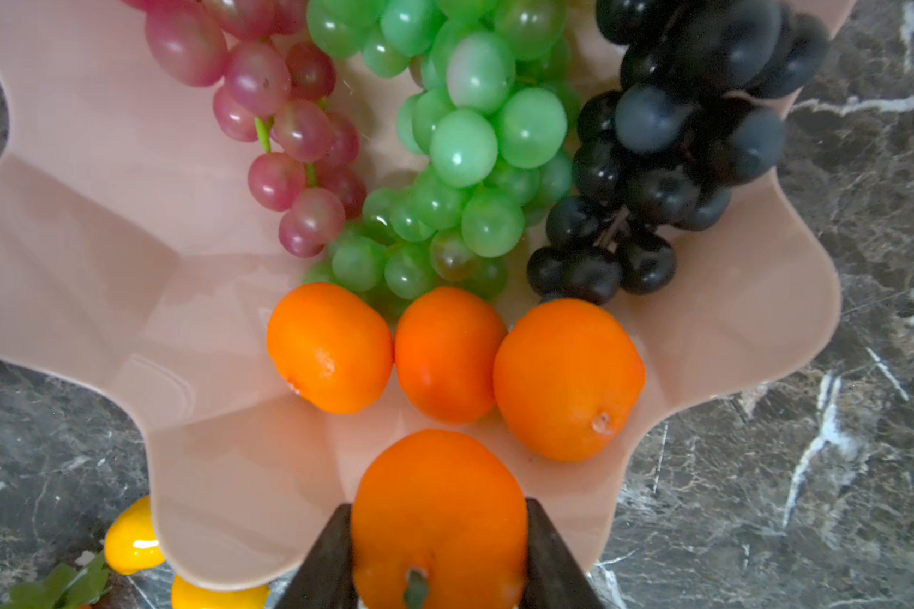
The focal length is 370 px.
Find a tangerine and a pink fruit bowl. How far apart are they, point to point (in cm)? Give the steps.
Tangerine: pixel (568, 364), depth ≈ 9.8 cm
Pink fruit bowl: pixel (107, 266), depth ≈ 11.9 cm
Offset in the image plane ≈ 14.5 cm
Depth offset = 11.9 - 9.8 = 2.1 cm
Total distance = √(offset in the image plane² + depth offset²) = √(14.5² + 2.1²) = 14.7 cm
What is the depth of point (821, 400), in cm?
17.0
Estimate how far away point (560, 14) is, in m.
0.094
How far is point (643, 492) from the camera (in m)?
0.171
